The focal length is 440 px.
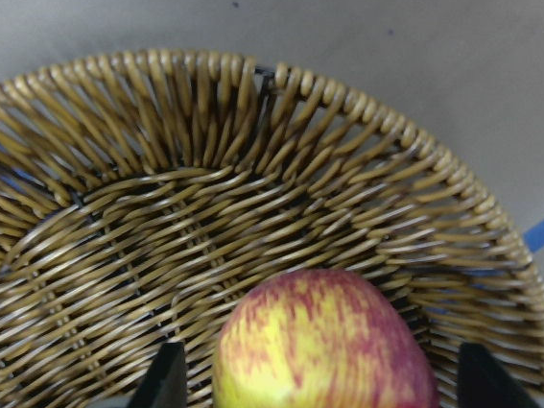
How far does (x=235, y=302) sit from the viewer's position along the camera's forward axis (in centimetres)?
16.0

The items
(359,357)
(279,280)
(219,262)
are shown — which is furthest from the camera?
(219,262)

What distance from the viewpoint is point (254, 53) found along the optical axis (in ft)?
0.48

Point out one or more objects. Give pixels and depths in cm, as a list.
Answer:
- apple (322, 348): 11.3 cm

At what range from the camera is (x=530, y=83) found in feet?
0.50

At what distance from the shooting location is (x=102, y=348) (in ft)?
0.53

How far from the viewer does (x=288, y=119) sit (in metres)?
0.14

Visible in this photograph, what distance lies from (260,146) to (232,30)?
0.125 ft

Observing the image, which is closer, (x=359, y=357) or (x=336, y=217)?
(x=359, y=357)

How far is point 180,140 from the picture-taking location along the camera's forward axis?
146 millimetres

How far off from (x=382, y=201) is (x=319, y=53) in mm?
53

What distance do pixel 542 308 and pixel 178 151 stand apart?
0.425ft

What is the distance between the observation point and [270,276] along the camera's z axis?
0.16 metres

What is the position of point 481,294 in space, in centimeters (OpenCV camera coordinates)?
(7.2, 3.1, 15.2)

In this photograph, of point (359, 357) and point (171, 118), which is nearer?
point (359, 357)

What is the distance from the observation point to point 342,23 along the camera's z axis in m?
0.14

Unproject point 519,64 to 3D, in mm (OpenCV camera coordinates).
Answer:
(85, -48, 152)
